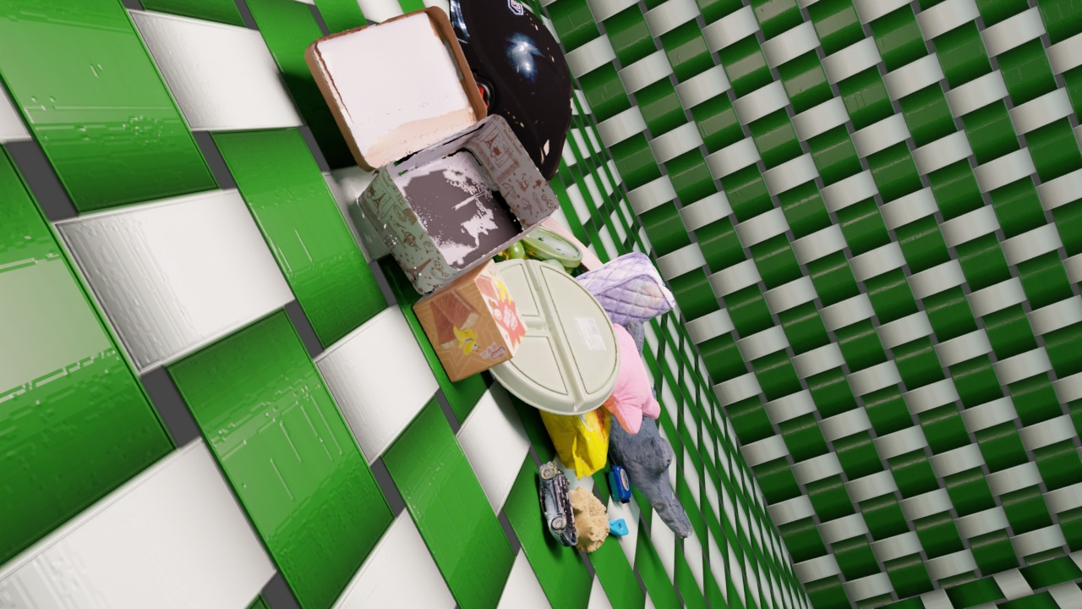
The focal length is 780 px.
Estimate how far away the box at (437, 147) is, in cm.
80.7
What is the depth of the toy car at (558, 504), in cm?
92.5
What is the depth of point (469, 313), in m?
0.808
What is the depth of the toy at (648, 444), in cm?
127.5
